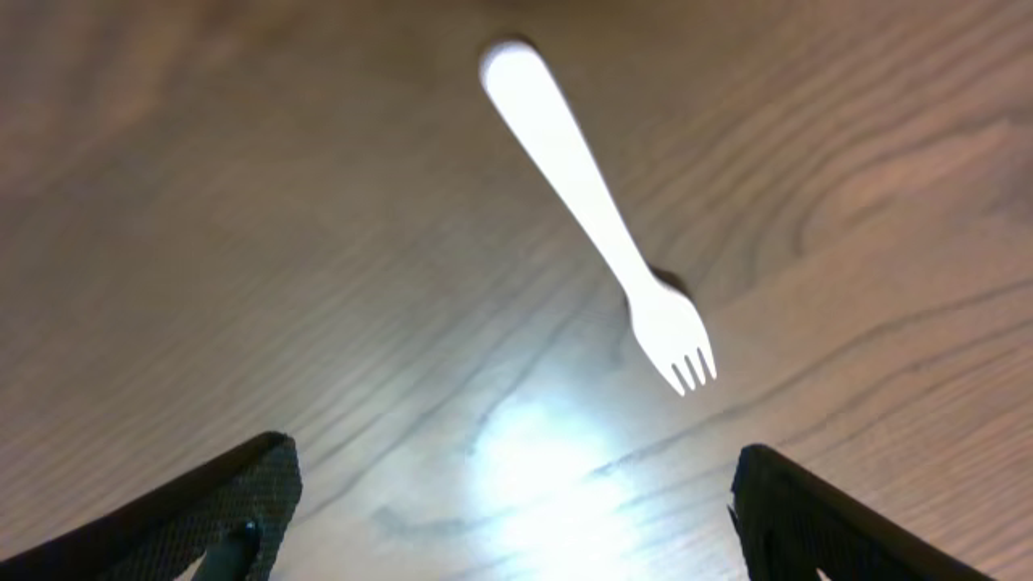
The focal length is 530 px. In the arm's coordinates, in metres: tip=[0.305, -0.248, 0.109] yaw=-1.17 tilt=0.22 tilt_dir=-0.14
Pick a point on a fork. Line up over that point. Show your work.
Fork: at (518, 83)
Spot straight below the gripper: (479, 305)
Error right in the picture ≈ 0.014 m
Error up in the picture ≈ 0.083 m
Picture right, in the arm's axes = (cos(yaw), sin(yaw)) = (cos(-1.17), sin(-1.17)) = (0.390, -0.921)
Picture up, in the arm's axes = (-sin(yaw), cos(yaw)) = (0.921, 0.390)
Move = error right * picture right + error up * picture up = 0.014 * (0.390, -0.921) + 0.083 * (0.921, 0.390) = (0.082, 0.019) m
Target = tip + move = (0.305, -0.248) + (0.082, 0.019) = (0.387, -0.229) m
Distance to move = sqrt(0.082^2 + 0.019^2) = 0.084 m
Lined up before moving (within 0.02 m)? 0.084 >= 0.02, so no
